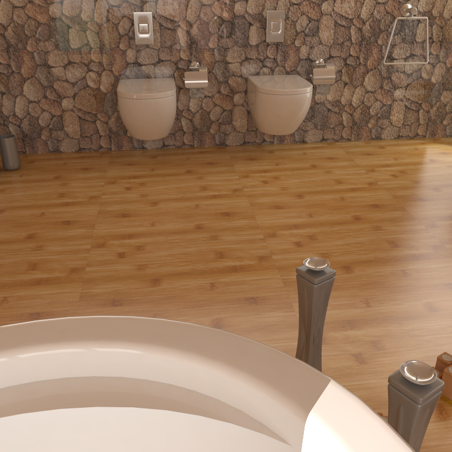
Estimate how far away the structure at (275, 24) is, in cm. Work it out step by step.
Edge pixels: (276, 10), (275, 42)
Physical size ≈ 21.5 cm
Apparent size = √((276 - 275)² + (42 - 10)²) = 32 px
Focal length ≈ 530 px
Distance = focal length · physical size / apparent size = 530 · 21.5 / 32 = 356.1 cm
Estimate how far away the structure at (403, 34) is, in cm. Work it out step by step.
Edge pixels: (406, 3), (406, 64)
Physical size ≈ 41.8 cm
Apparent size = 64 - 3 = 61 px
Distance = focal length · physical size / apparent size = 530 · 41.8 / 61 = 363.2 cm
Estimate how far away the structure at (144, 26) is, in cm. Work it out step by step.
Edge pixels: (142, 12), (144, 44)
Physical size ≈ 21.2 cm
Apparent size = √((144 - 142)² + (44 - 12)²) = 32 px
Distance = focal length · physical size / apparent size = 530 · 21.2 / 32 = 351.1 cm
